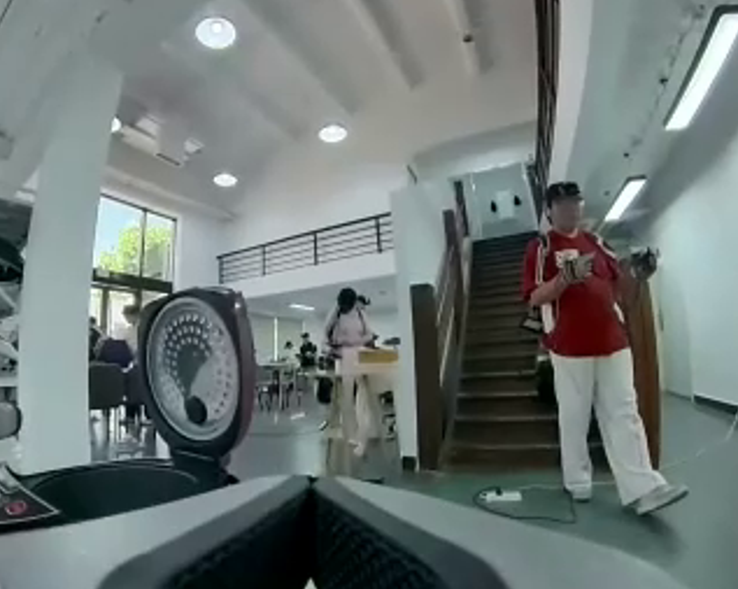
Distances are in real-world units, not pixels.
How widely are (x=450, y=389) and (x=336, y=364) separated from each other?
0.974 metres

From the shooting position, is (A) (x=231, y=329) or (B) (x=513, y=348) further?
(B) (x=513, y=348)

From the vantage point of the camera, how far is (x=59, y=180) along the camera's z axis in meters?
1.129

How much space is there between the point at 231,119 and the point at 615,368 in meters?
6.617

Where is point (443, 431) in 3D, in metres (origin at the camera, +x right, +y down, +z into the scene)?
(0.552, 0.982, 2.437)

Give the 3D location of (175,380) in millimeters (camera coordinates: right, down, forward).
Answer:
(-320, 145, 521)

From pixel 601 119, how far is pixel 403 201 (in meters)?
1.664

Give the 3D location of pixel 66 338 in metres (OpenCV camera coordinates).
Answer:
(-1.205, 0.176, 1.093)

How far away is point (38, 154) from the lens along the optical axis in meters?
1.741

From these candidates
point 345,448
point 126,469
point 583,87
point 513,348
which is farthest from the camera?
point 513,348

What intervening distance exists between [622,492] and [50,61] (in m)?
3.995

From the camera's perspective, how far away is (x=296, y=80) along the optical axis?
535.2 cm

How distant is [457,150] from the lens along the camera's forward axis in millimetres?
6170

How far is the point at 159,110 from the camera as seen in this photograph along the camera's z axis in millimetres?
4954

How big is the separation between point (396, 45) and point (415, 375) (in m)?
5.376

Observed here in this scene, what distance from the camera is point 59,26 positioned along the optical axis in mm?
1172

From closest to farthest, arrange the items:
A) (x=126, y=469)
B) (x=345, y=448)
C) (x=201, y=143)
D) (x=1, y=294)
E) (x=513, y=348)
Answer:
(x=126, y=469) < (x=1, y=294) < (x=345, y=448) < (x=513, y=348) < (x=201, y=143)

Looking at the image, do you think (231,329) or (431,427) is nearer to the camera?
(231,329)

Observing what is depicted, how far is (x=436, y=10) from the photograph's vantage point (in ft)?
14.807

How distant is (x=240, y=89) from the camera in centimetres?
513.6

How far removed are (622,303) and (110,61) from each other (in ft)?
10.576

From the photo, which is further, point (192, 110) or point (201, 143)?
point (201, 143)

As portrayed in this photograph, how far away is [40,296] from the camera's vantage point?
1.032 metres
